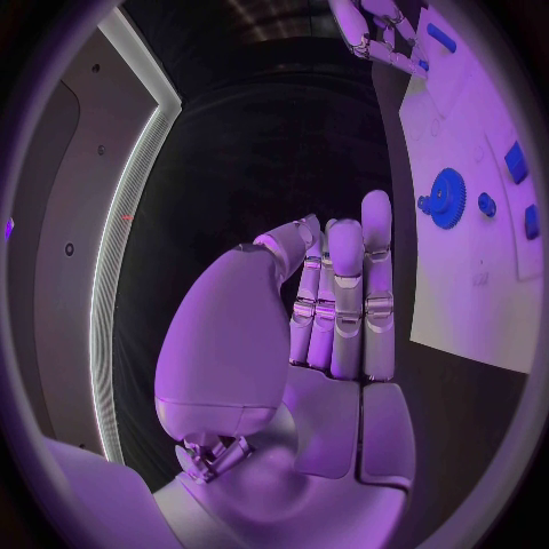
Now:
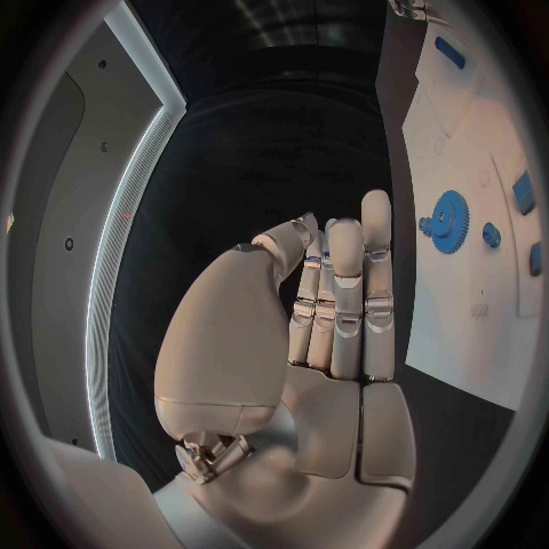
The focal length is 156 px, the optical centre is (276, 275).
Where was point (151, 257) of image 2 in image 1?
[152, 257]
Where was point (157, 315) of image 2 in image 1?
[160, 314]
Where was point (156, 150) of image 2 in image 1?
[152, 150]
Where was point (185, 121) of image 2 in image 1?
[181, 120]
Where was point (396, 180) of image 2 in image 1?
[394, 165]
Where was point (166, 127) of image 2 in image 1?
[162, 127]
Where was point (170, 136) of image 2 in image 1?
[167, 136]
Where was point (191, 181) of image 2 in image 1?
[190, 178]
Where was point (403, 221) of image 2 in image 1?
[402, 203]
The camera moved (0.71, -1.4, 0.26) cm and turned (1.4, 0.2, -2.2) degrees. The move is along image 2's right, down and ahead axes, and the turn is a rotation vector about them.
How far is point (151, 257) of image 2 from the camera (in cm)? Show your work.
Match in image 1: (152, 257)
Lens distortion: too large to triangulate
Estimated depth ≈ 84.6 cm
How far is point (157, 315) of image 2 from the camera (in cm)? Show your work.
Match in image 1: (160, 314)
Lens distortion: too large to triangulate
Estimated depth ≈ 76.3 cm
